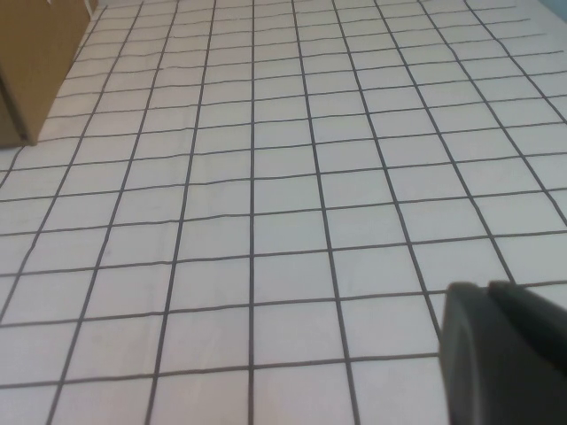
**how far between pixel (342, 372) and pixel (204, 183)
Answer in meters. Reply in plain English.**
Straight line: 0.184 m.

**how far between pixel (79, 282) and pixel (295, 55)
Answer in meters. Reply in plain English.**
Straight line: 0.329 m.

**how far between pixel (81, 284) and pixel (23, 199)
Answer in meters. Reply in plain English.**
Straight line: 0.113 m.

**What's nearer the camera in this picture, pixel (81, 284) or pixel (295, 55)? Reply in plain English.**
pixel (81, 284)

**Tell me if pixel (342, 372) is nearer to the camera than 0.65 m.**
Yes

